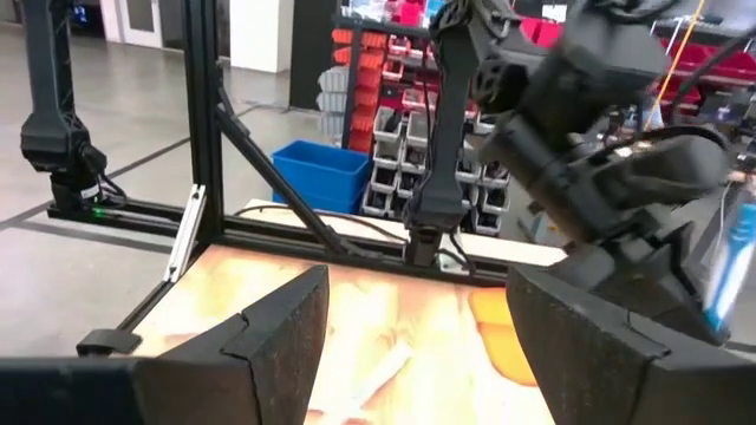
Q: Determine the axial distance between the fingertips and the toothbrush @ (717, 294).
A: Estimated 119 mm.
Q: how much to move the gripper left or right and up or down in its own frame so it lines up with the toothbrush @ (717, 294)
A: Go 212 mm right and 81 mm down.
